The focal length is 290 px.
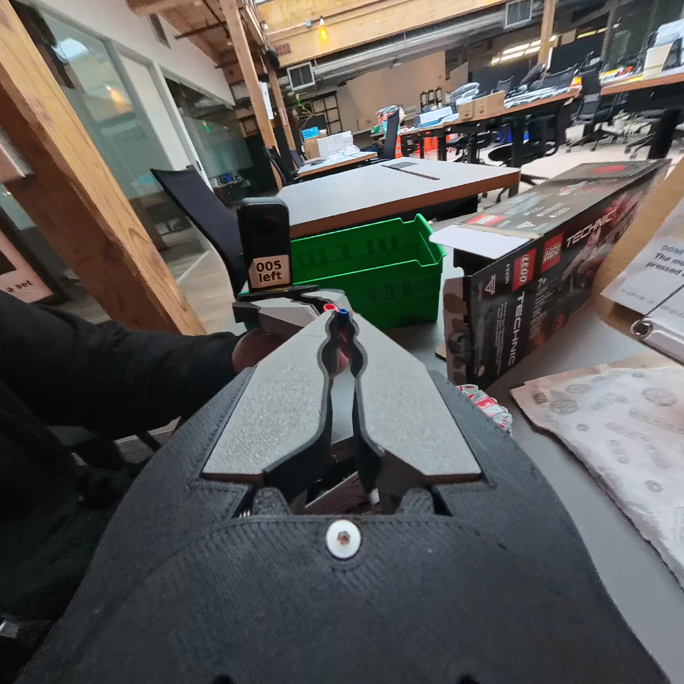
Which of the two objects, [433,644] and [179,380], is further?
[179,380]

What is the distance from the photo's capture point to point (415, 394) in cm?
8.6

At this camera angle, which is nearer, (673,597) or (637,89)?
(673,597)

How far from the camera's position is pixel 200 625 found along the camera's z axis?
1.59 inches

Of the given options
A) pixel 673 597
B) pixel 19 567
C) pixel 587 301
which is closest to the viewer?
pixel 673 597

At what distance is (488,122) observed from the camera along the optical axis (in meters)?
2.704

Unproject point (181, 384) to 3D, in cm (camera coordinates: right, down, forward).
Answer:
(-19.2, 5.1, 34.2)

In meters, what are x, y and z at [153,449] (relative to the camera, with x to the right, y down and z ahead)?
(-0.594, 0.336, 0.901)

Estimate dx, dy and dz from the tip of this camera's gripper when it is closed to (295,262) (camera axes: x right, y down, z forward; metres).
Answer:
(-0.092, -0.144, 0.418)

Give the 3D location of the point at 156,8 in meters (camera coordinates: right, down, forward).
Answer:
(-2.435, -4.368, 3.761)

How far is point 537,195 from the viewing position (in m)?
0.330

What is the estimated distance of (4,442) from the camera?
275 millimetres

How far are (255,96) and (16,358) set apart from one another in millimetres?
5463

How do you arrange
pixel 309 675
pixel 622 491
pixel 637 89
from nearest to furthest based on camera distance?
pixel 309 675 < pixel 622 491 < pixel 637 89

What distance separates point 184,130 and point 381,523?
5.926 metres

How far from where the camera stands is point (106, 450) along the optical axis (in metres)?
0.424

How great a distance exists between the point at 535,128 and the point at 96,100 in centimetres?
457.5

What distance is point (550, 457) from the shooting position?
0.234 meters

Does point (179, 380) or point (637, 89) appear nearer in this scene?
point (179, 380)

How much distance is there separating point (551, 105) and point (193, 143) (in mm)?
5145

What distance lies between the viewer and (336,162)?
8.682 ft

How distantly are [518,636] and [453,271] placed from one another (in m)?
0.547

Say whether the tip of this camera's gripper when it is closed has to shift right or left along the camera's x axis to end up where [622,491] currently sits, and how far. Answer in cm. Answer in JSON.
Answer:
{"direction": "right", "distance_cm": 19.0}

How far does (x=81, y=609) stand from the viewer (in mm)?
45

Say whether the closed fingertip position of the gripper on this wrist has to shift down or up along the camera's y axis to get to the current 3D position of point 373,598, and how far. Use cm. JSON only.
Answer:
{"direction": "down", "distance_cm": 5.3}

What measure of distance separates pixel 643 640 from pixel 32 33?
4677 mm

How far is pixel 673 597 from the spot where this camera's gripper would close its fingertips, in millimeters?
242
